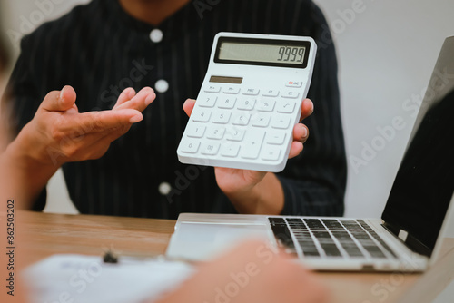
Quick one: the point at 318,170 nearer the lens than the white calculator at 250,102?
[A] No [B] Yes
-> A
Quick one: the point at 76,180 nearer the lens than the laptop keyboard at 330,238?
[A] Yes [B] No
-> B
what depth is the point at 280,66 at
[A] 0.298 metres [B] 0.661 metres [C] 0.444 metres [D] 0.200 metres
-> B
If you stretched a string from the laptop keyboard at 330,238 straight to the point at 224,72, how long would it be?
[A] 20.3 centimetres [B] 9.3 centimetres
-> A
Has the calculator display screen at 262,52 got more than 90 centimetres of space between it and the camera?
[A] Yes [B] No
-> B
